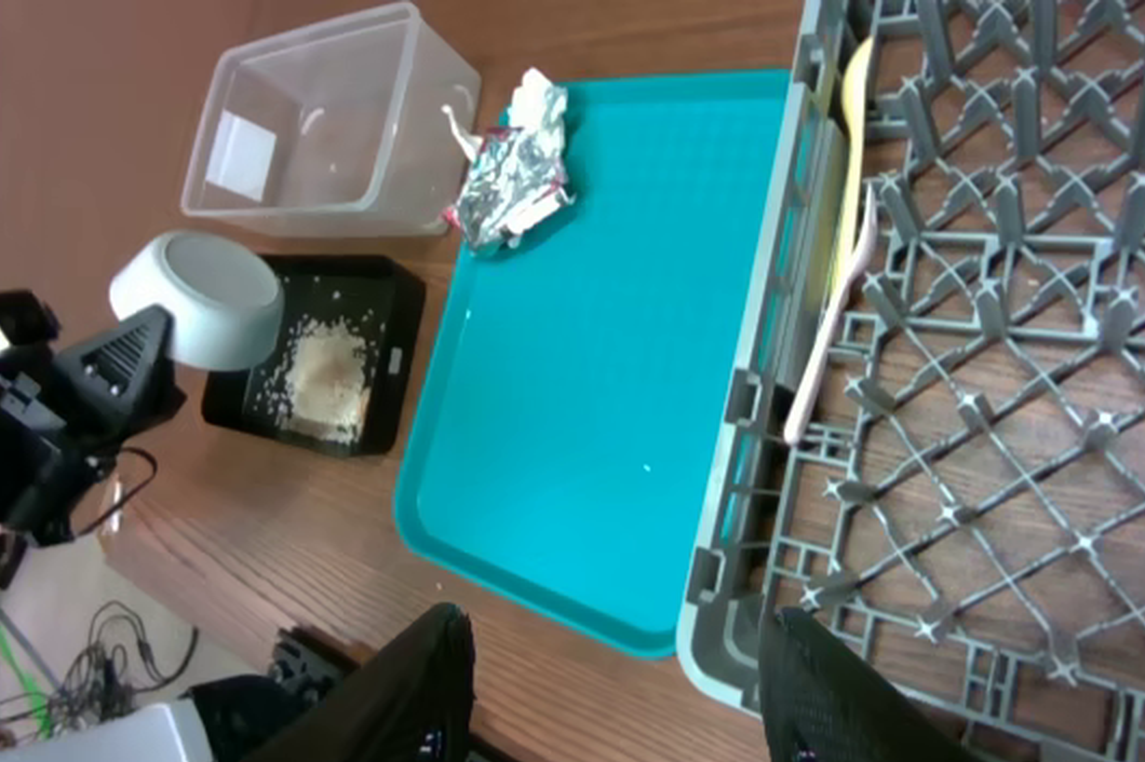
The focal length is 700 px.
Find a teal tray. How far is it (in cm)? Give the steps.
Location: (556, 473)
Edges: (527, 606), (638, 77)
Apparent size = √((638 − 527)² + (606 − 77)²) = 541 px
Physical size ≈ 41.5 cm
Depth = focal length × physical size / apparent size = 700 × 41.5 / 541 = 53.7 cm
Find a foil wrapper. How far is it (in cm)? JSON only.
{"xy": [513, 195], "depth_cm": 55.7}
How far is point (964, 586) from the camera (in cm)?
37.7
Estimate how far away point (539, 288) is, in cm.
58.1
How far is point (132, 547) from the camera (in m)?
0.856
